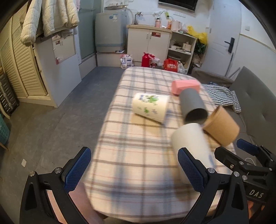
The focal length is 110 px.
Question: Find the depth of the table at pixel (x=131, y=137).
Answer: 23.3 centimeters

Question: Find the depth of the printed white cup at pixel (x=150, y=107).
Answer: 23.4 centimeters

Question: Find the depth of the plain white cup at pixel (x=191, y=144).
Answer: 15.6 centimeters

